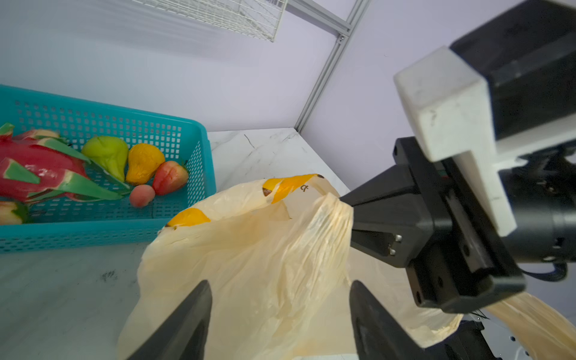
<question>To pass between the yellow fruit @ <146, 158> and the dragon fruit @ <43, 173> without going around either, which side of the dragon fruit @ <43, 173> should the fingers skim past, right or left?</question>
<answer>right</answer>
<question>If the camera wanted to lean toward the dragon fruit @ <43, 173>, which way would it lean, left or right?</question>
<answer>left</answer>
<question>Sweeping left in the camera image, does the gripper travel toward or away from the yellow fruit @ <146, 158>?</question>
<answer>toward</answer>
